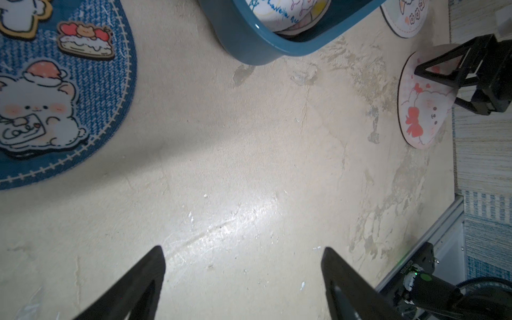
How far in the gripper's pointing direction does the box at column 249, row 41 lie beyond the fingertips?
86 millimeters.

